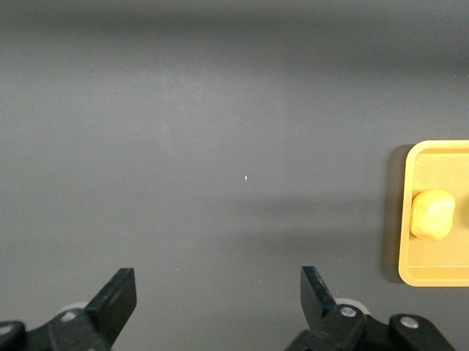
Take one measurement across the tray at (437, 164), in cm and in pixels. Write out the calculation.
Real span ≈ 26.6 cm
Edges: (433, 140), (433, 286)
Apparent span = 286 − 140 = 146 px
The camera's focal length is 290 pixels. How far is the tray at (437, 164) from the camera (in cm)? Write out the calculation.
Depth = focal length × real span / apparent span = 290 × 26.6 / 146 = 52.8 cm
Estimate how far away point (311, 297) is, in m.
0.129
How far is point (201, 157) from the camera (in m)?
0.512
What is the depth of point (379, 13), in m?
0.475
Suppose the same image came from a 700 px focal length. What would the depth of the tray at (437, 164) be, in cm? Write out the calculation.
Depth = focal length × real span / apparent span = 700 × 26.6 / 146 = 127.5 cm
